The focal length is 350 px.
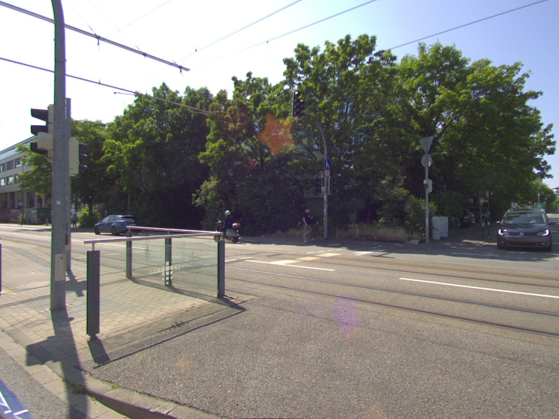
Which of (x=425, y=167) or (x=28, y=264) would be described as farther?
(x=425, y=167)

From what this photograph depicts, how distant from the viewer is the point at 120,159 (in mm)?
28507

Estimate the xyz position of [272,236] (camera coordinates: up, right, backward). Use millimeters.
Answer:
(-1499, -384, -19752)

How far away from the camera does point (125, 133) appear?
32.6m

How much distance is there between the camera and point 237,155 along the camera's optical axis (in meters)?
21.1

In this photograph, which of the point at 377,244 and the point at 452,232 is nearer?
the point at 377,244

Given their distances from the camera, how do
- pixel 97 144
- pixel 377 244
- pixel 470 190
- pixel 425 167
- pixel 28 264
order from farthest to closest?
pixel 97 144 → pixel 470 190 → pixel 425 167 → pixel 377 244 → pixel 28 264

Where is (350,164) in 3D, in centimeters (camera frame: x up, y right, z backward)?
(246, 400, -1985)

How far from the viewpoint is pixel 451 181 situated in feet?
80.8

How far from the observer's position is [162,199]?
98.4 feet

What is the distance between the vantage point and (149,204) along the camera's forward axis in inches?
1181

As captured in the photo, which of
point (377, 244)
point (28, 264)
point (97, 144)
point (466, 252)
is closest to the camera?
point (28, 264)

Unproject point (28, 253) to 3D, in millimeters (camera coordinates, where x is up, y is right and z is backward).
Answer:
(-1306, -7709, -10473)

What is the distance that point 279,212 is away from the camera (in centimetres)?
2064

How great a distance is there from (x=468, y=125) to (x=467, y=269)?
16.8 meters

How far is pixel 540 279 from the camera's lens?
6769 mm

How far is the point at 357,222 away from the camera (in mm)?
22555

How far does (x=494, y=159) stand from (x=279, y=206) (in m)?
14.6

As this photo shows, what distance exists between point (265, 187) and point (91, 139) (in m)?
26.1

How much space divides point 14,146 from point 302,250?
3535cm

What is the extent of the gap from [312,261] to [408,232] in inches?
367

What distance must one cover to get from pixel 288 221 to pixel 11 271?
1465 centimetres
